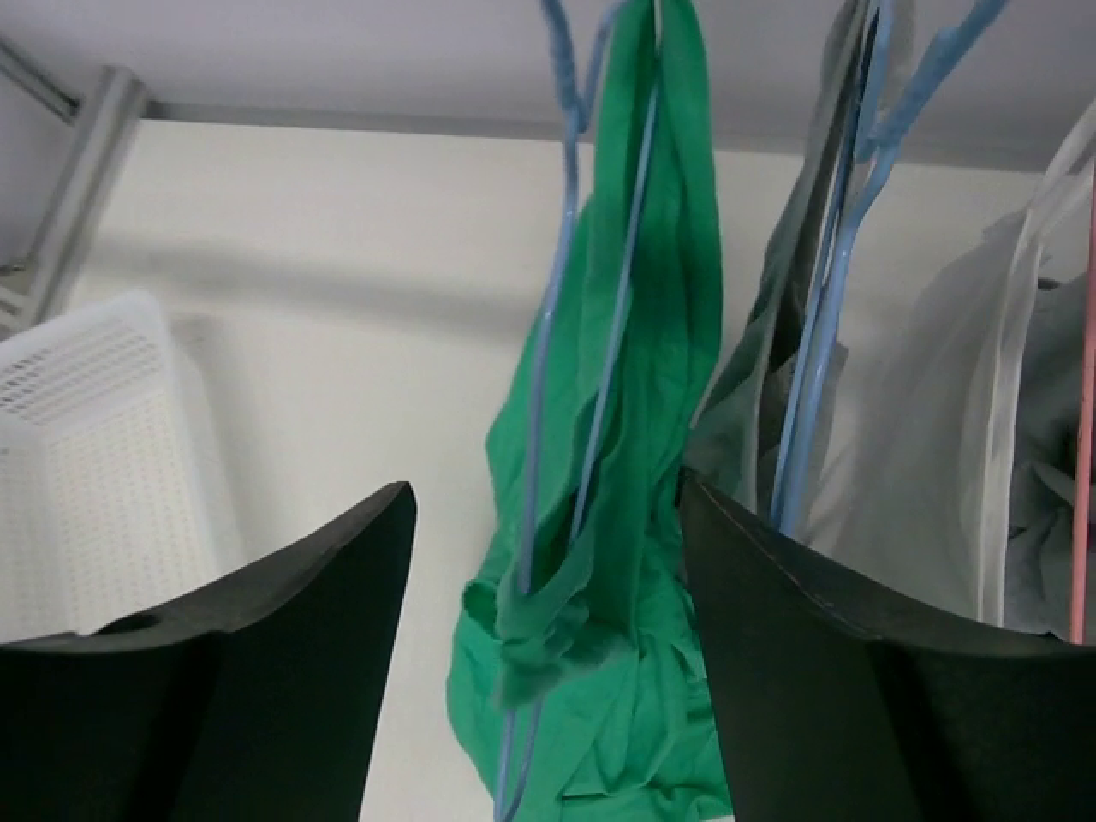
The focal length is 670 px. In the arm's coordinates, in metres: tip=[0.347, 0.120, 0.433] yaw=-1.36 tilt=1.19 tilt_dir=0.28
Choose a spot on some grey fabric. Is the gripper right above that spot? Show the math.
Grey fabric: pixel (1048, 411)
Where the gripper would land: (627, 585)
Error right in the picture ≈ 0.261 m
Error up in the picture ≈ 0.098 m
Picture right, in the arm's axes = (cos(yaw), sin(yaw)) = (cos(-1.36), sin(-1.36)) = (0.209, -0.978)
Picture up, in the arm's axes = (-sin(yaw), cos(yaw)) = (0.978, 0.209)
Move = error right * picture right + error up * picture up = 0.261 * (0.209, -0.978) + 0.098 * (0.978, 0.209) = (0.150, -0.235) m
New position = tip + move = (0.347, 0.120) + (0.150, -0.235) = (0.497, -0.115) m
Distance to move = sqrt(0.150^2 + (-0.235)^2) = 0.279 m
Lined up (within 0.02 m)? 0.279 >= 0.02, so no
